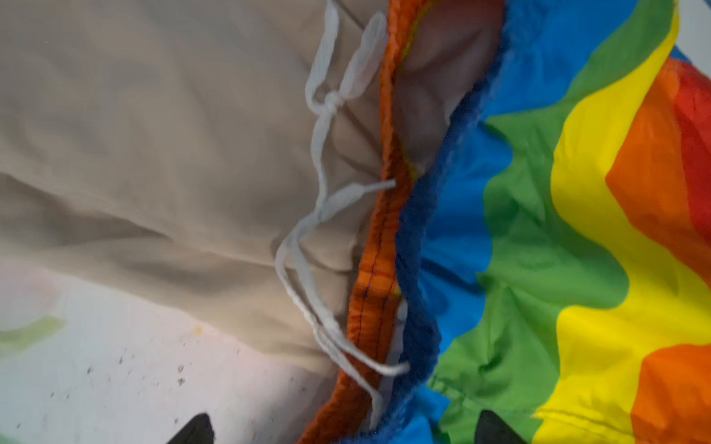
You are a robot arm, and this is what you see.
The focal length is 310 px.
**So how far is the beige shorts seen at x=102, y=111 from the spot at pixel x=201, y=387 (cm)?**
13.7

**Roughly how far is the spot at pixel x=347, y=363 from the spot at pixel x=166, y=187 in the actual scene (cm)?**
12.2

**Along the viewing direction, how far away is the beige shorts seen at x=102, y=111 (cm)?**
14.4

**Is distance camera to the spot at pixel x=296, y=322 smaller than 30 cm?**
yes

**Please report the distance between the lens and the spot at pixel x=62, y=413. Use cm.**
14.0

